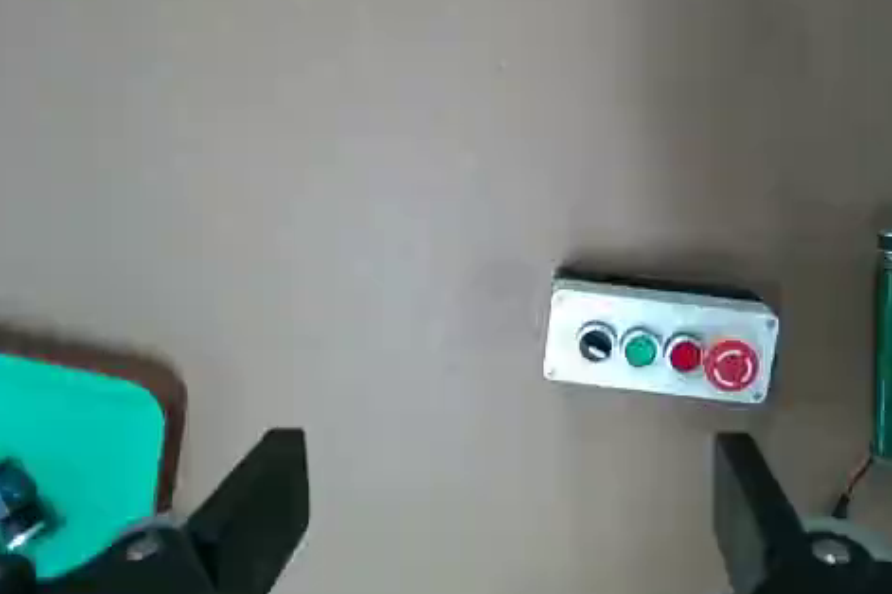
[INFO] distance, fingertips to the green button seen at (641, 349) (inches): 15.5
